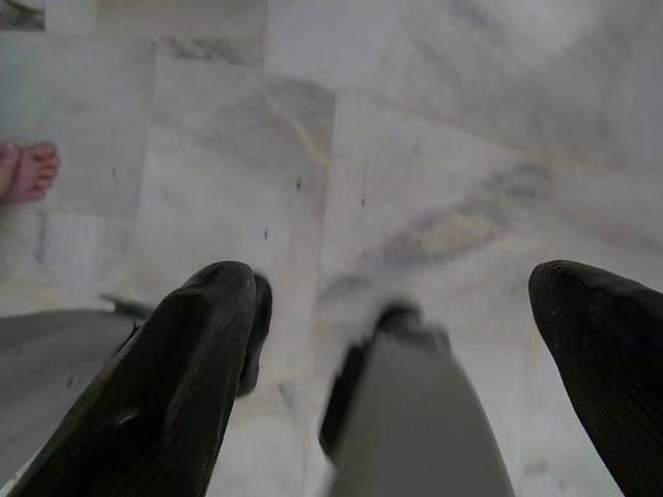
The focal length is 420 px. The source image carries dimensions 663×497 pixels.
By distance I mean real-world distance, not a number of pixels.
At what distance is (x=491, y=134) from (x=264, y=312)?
448mm

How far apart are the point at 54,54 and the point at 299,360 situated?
72.0 cm

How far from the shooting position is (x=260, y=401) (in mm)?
691

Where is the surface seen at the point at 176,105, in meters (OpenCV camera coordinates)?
(-0.261, -0.236, 0.704)

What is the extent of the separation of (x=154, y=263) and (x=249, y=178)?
22.1 centimetres

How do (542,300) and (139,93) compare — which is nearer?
(542,300)

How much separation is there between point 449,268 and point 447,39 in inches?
13.77

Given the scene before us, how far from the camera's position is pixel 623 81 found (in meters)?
0.604

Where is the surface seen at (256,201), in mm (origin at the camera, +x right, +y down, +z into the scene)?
(-121, -70, 682)

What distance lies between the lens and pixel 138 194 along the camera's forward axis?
719mm

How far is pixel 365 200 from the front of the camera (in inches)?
25.81

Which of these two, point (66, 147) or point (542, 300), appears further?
point (66, 147)

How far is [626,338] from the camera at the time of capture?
0.221 ft

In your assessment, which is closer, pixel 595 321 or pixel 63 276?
pixel 595 321

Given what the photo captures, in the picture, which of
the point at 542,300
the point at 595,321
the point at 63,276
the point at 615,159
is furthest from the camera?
the point at 63,276

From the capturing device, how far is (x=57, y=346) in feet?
0.810

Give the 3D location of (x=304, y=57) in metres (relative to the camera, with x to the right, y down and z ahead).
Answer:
(-0.043, -0.299, 0.665)

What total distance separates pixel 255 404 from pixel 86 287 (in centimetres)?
36.5

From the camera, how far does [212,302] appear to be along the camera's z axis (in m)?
0.074

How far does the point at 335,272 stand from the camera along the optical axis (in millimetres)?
664

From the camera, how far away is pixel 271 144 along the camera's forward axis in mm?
677

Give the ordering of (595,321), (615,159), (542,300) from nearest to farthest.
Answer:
1. (595,321)
2. (542,300)
3. (615,159)

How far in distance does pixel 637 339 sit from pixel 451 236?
0.589 meters
